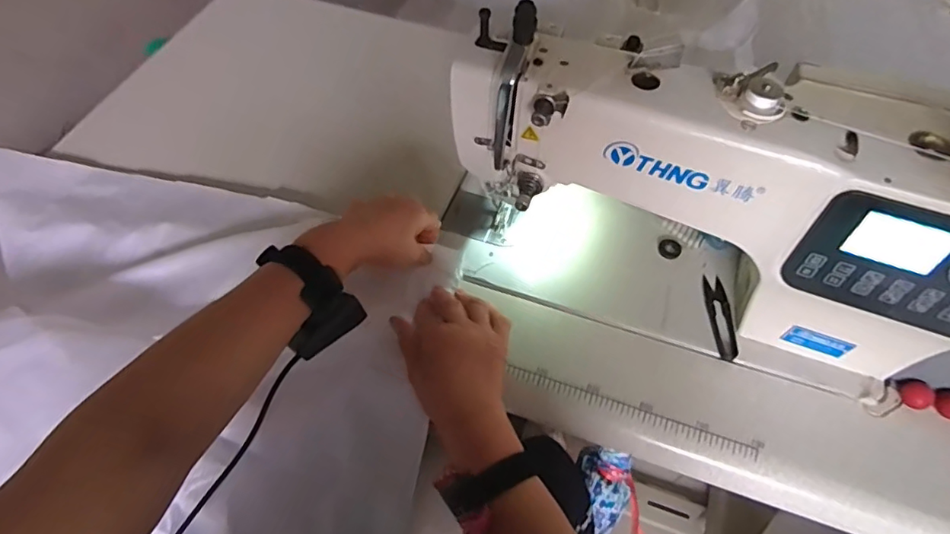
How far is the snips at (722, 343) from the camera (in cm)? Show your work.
Edge pixels: (706, 276), (726, 360)
True size ≈ 9.0 cm
Size in the image = √((726 - 706)² + (360 - 276)²) = 86 px
Focal length ≈ 540 px
Distance from the camera = focal length · true size / size in the image = 540 · 9.0 / 86 = 56.5 cm
